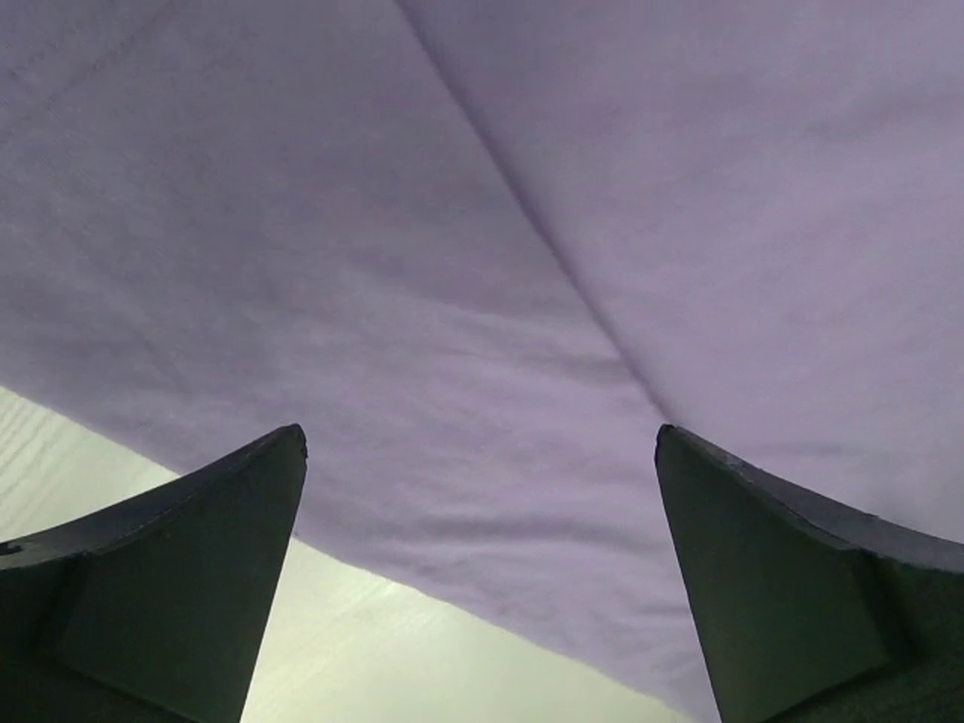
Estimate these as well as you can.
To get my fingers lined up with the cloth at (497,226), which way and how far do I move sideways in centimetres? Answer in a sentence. The sideways correction needed to align the end effector with the cloth at (497,226) is 0.8 centimeters to the right.
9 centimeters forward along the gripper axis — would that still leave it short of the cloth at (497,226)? no
